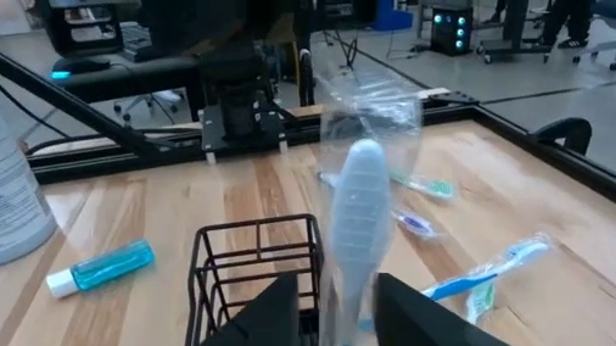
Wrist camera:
> Suppose you stand behind the camera facing the same way. Which shoulder, left or right, is the white cap seen at (x=61, y=284) farther from?
right
> To hold on to the translucent blue bottle seen at (x=99, y=269) with a single half-width crop, which side should I cut away, left or right?
right
> Suppose the translucent blue bottle seen at (x=99, y=269) gets bumped rightward in the photo. Does that move it toward the centre?
yes
